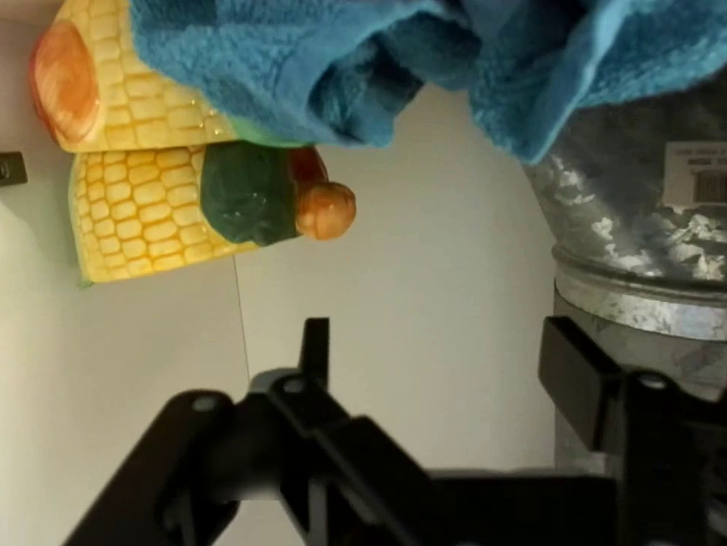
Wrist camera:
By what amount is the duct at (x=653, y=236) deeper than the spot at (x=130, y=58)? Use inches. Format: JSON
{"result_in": 2.8}

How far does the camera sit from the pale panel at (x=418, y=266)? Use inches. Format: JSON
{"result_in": 18.0}

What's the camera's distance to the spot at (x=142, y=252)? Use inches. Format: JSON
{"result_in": 9.1}

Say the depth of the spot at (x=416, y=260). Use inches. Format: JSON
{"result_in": 18.0}

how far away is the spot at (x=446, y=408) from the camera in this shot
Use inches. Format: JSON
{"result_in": 19.4}

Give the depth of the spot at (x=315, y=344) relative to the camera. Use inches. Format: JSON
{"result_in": 5.5}

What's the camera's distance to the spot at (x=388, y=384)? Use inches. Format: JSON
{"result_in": 19.8}

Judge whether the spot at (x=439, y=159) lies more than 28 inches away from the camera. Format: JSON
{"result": false}

